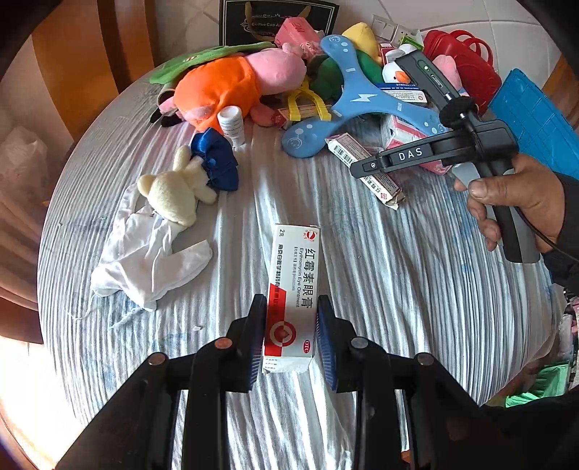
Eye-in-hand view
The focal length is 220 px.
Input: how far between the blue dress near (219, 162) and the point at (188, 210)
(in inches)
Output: 2.2
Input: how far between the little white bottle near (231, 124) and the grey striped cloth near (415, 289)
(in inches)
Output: 10.7
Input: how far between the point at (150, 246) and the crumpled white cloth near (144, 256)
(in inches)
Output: 0.4
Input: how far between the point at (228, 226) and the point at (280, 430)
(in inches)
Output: 7.7
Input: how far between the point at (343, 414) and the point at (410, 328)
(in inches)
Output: 4.2
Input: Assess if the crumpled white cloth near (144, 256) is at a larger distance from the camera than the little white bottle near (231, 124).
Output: no
